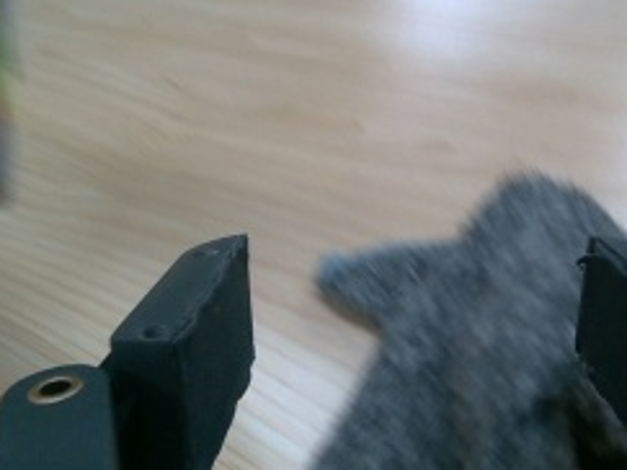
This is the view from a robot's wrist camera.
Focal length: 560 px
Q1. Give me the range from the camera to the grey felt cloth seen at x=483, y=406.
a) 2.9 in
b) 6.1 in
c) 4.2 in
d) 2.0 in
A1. b

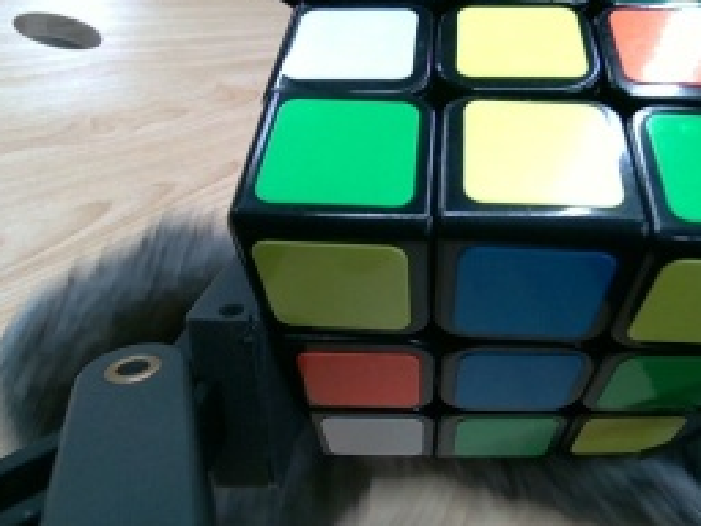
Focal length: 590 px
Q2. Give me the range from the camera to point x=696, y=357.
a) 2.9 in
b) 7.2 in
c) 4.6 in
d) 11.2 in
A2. a

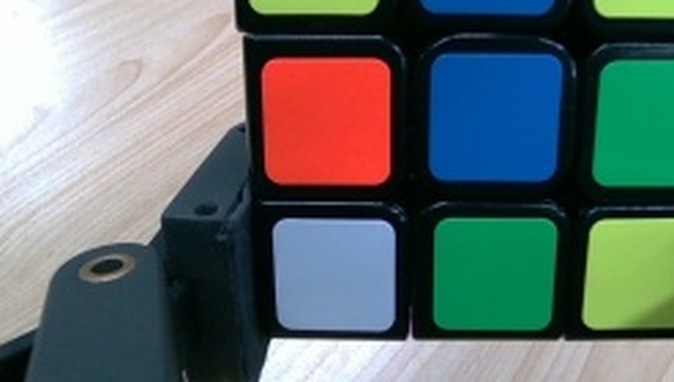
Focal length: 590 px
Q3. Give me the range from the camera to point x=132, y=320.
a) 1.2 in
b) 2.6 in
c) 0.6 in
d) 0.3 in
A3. b

